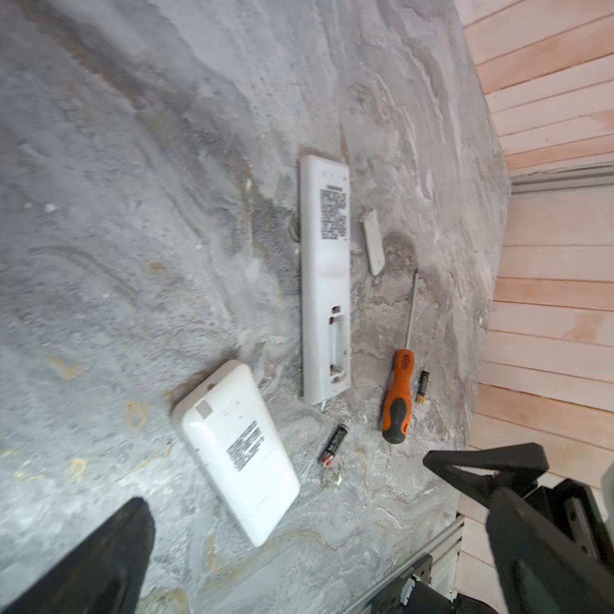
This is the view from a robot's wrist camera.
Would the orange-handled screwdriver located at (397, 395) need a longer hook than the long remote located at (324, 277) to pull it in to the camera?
yes
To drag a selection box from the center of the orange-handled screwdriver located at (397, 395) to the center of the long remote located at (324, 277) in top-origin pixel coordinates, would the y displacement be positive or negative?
negative
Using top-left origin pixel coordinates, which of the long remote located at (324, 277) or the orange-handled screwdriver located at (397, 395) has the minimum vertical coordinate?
the long remote
